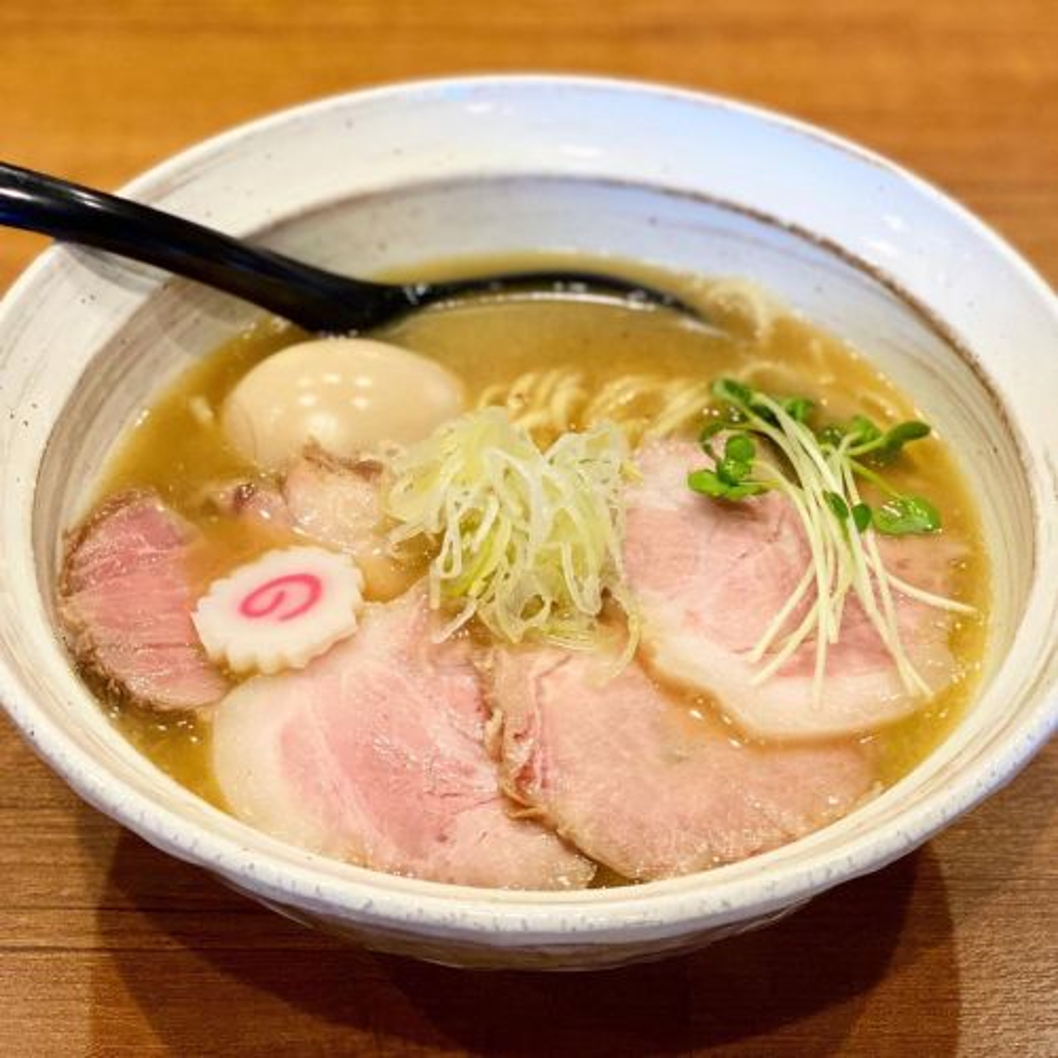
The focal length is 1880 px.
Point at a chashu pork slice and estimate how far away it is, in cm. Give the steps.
Location: (657, 767)
Edge pixels: (496, 716), (838, 817)
Size in pixels = sqrt((838 - 496)**2 + (817 - 716)**2) = 357 px
Physical size ~ 6.9 cm
Distance from the camera = focal length * physical size / size in pixels = 1880 * 6.9 / 357 = 36.3 cm
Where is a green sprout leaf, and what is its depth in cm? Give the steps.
Location: (906, 517)
Edge pixels: (872, 517), (938, 515)
Size in pixels = sqrt((938 - 872)**2 + (517 - 515)**2) = 66 px
Physical size ~ 1.4 cm
Distance from the camera = focal length * physical size / size in pixels = 1880 * 1.4 / 66 = 39.9 cm
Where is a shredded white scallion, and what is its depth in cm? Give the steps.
Location: (519, 525)
Edge pixels: (415, 445), (637, 621)
Size in pixels = sqrt((637 - 415)**2 + (621 - 445)**2) = 283 px
Physical size ~ 5.9 cm
Distance from the camera = focal length * physical size / size in pixels = 1880 * 5.9 / 283 = 39.2 cm
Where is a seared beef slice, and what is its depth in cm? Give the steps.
Location: (136, 604)
Edge pixels: (108, 500), (168, 707)
Size in pixels = sqrt((168 - 108)**2 + (707 - 500)**2) = 216 px
Physical size ~ 4.4 cm
Distance from the camera = focal length * physical size / size in pixels = 1880 * 4.4 / 216 = 38.3 cm
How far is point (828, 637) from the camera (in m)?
0.385
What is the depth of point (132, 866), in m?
0.378
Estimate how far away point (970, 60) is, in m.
0.604
